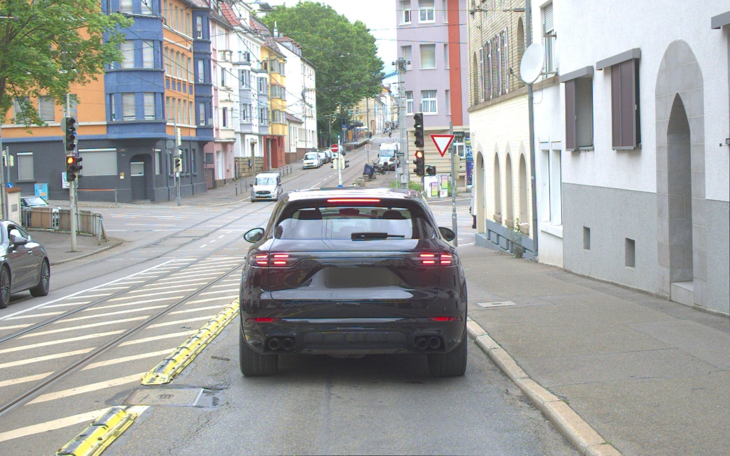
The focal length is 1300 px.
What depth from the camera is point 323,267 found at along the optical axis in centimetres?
1046

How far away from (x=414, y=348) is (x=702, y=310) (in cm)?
623

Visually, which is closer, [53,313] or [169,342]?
[169,342]

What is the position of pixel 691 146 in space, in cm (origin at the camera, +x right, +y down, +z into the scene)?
(416, -97, 1647)

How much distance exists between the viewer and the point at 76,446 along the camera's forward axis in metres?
8.56

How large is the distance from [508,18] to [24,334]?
856 inches

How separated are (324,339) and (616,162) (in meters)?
11.2

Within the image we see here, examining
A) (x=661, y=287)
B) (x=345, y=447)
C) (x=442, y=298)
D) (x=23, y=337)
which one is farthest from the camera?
(x=661, y=287)

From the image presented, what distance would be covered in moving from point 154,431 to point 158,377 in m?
2.93

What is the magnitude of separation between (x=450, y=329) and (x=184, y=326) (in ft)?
25.0

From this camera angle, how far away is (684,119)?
16.2 metres

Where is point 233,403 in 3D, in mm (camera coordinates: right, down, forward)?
(-1039, 1439, 10457)

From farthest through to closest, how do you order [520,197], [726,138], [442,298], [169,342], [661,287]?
[520,197] > [661,287] > [169,342] > [726,138] > [442,298]

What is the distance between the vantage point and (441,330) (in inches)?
411

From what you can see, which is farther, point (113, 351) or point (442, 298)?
point (113, 351)

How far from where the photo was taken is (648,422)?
8.80 meters

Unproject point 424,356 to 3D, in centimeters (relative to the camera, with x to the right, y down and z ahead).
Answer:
(51, 108, 1064)

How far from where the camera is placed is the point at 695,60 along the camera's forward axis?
15.6 meters

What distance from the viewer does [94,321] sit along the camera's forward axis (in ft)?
61.5

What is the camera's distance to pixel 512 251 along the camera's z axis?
35577 millimetres

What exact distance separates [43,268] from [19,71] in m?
30.2

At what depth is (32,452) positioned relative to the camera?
8.32 meters

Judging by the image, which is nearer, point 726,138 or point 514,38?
point 726,138
